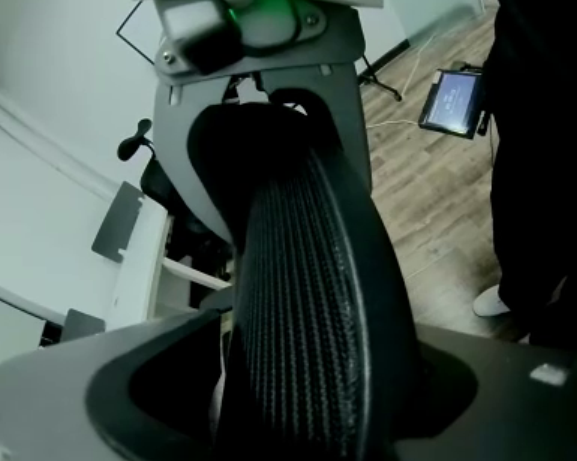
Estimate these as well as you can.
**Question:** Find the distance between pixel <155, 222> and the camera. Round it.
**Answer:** Roughly 138 cm.

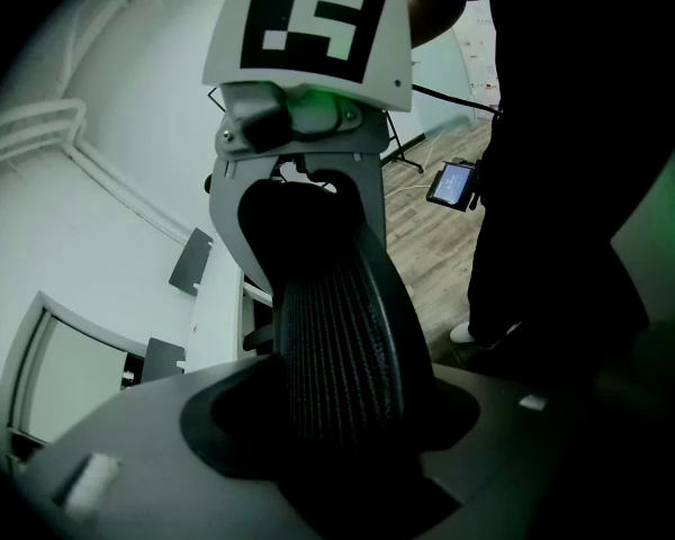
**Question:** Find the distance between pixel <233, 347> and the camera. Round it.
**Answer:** Roughly 61 cm.

